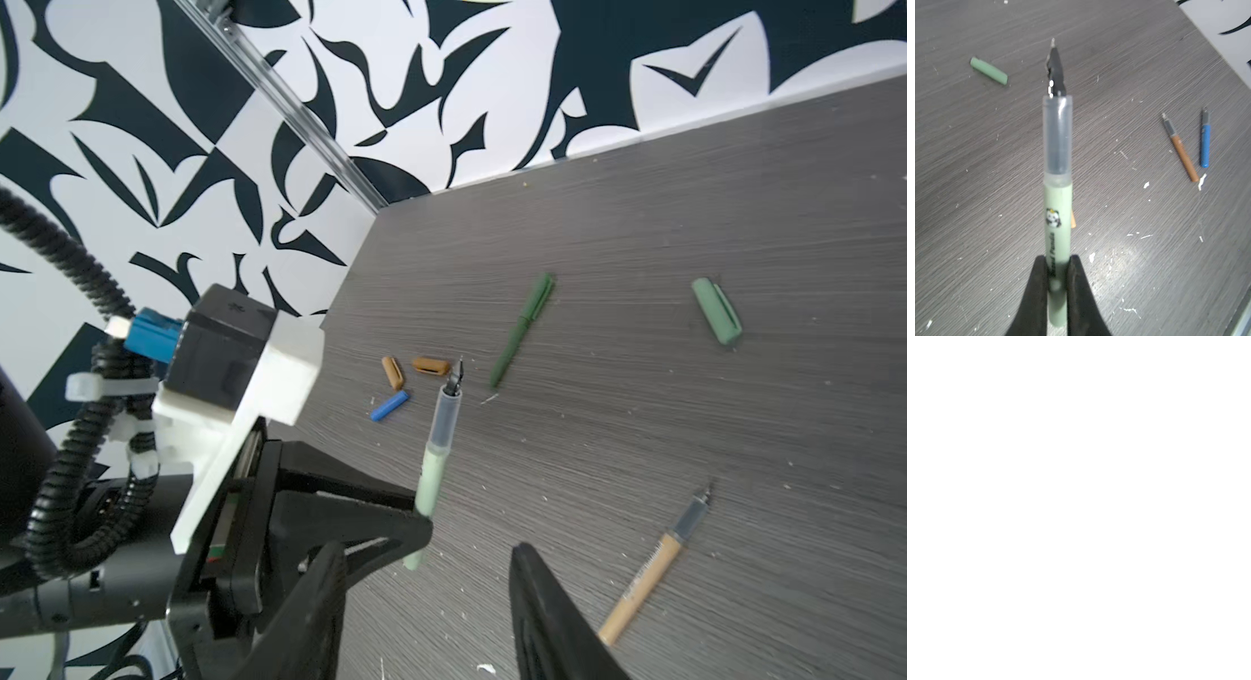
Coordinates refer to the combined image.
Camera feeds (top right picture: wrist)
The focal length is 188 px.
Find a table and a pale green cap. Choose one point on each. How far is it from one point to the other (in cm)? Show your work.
Table: at (954, 262), depth ≈ 21.6 cm
Pale green cap: at (989, 71), depth ≈ 28.3 cm
Difference across the image ≈ 23.6 cm
Depth difference = 28.3 - 21.6 = 6.7 cm
Total distance = √(difference across the image² + depth difference²) = √(23.6² + 6.7²) = 24.5 cm
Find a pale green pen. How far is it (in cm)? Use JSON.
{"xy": [1057, 203], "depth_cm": 7.3}
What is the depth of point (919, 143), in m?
0.243
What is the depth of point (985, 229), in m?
0.233
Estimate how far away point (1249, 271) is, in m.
0.298
